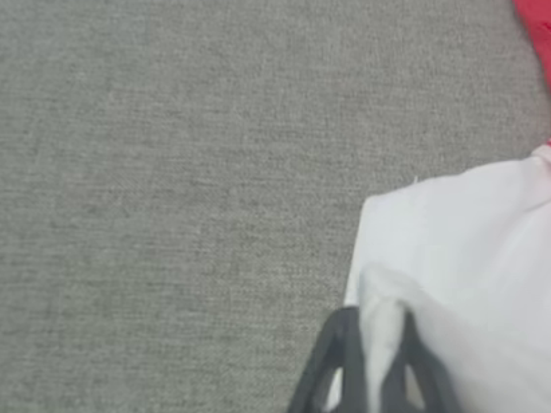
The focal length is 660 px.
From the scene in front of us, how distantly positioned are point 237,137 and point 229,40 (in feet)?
0.15

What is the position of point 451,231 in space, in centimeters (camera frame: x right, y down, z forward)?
(4.7, 0.6, 17.2)

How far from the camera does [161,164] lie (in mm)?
196

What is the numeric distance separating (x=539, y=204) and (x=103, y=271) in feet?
0.38

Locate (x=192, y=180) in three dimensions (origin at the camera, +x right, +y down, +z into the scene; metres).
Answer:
(-0.022, -0.007, 0.191)

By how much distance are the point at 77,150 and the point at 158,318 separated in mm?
62

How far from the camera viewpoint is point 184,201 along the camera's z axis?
187 mm

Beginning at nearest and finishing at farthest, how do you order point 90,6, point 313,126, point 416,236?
point 416,236, point 313,126, point 90,6

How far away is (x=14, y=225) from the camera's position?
18.4cm

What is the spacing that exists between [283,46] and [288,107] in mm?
32

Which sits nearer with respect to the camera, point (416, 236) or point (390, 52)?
point (416, 236)

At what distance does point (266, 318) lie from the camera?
0.16 metres

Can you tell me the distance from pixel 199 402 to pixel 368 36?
0.14 meters

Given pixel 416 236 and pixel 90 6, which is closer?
pixel 416 236

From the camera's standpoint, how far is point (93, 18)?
244 mm

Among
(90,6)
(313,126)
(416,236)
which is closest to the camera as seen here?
(416,236)

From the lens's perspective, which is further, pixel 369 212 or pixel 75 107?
pixel 75 107

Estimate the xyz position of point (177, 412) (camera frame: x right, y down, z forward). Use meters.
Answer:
(-0.022, 0.046, 0.150)

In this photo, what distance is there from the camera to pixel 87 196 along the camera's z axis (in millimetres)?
189

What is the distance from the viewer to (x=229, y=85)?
0.715ft

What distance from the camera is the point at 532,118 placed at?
206 millimetres

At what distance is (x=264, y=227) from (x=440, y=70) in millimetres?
90

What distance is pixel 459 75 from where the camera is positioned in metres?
0.22
